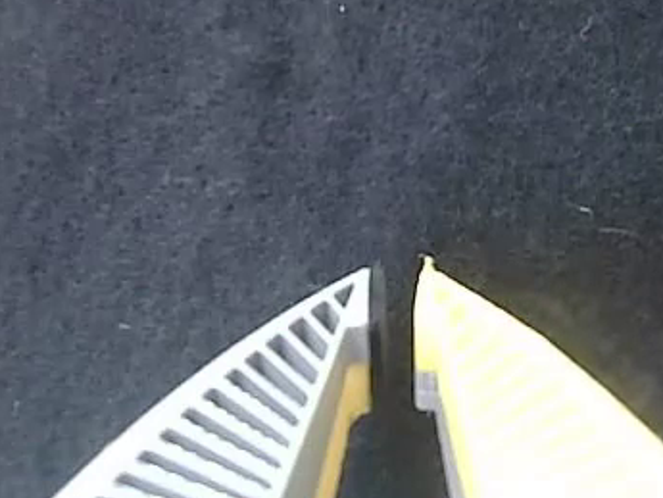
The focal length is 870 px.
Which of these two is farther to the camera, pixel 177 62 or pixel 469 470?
pixel 177 62

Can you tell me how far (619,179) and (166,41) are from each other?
8.1cm

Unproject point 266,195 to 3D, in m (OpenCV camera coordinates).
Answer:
(-0.011, -0.009, 0.151)

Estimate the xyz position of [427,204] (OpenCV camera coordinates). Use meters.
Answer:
(0.016, -0.007, 0.146)

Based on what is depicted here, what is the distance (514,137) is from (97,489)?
8.5cm

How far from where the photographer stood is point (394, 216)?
0.483 feet

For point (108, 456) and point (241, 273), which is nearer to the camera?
point (108, 456)

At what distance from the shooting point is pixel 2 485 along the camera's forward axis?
15.8cm

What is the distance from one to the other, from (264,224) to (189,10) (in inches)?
1.56

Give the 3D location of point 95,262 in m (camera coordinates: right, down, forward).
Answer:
(-0.040, 0.002, 0.155)

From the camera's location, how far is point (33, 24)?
0.157m

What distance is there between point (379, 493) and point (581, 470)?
0.062 meters

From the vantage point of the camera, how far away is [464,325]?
4.54 inches

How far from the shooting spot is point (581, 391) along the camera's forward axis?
100 millimetres

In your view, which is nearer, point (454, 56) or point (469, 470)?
point (469, 470)

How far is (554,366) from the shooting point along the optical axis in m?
0.105

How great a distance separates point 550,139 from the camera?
0.469 ft

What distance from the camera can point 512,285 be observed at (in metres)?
0.144

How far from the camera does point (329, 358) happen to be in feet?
0.371

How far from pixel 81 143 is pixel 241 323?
4.2cm

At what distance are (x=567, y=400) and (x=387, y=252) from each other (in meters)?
0.055
